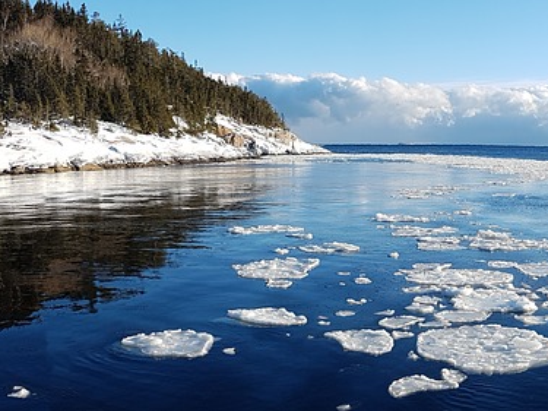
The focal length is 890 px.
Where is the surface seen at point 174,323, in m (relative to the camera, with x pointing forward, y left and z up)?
(9.08, 0.92, -1.16)

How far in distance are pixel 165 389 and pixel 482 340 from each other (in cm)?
279

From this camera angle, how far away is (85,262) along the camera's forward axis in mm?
14104

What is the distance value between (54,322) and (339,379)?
375cm

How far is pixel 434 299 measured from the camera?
9.88 meters

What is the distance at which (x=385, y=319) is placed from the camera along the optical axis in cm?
888

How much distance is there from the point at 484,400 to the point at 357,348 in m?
1.84

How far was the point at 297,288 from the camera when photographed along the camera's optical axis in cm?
1104

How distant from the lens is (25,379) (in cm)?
716

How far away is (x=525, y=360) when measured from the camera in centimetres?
689

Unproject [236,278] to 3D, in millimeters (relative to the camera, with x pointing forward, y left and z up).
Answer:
(12154, 448, -974)

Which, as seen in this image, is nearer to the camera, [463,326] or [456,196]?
[463,326]

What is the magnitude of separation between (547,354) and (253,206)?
19381 mm

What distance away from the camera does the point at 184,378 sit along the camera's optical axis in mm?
6947

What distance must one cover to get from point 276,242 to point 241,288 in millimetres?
5337

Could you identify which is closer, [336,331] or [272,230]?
[336,331]

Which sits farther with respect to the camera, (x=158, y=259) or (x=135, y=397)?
(x=158, y=259)

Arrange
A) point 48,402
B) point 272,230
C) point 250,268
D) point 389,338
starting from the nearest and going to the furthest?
point 48,402 → point 389,338 → point 250,268 → point 272,230

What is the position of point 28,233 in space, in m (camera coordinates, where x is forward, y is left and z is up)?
(18.97, 4.71, -0.55)

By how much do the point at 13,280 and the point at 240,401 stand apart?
22.6 ft

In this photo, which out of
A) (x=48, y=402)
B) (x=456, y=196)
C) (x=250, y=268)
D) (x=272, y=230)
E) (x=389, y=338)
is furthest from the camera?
(x=456, y=196)

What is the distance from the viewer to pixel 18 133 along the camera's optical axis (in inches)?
2698

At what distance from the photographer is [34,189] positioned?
38.0 meters
